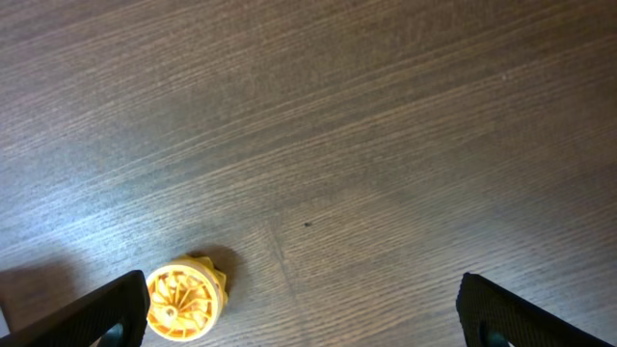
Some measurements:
What depth would a depth sensor at the camera report for the surface at column 202, row 40?

~21.5 centimeters

Next, the distance between the surface at column 386, row 111 and the surface at column 163, row 139.

~15.5 centimeters

Estimate the camera's range to the surface at column 334, row 311.

~21.8 centimeters

For my depth test, please say which of the surface at column 163, row 139 and the surface at column 32, row 330 is the farther object.

the surface at column 163, row 139

The surface at column 31, row 200 is less than 10 centimeters from camera, true? (Y/N)

N

Find the distance between the surface at column 393, row 278 and the camera.

~21.6 centimeters

Tell me the distance from the viewpoint to the surface at column 386, row 111.

~21.2 centimeters

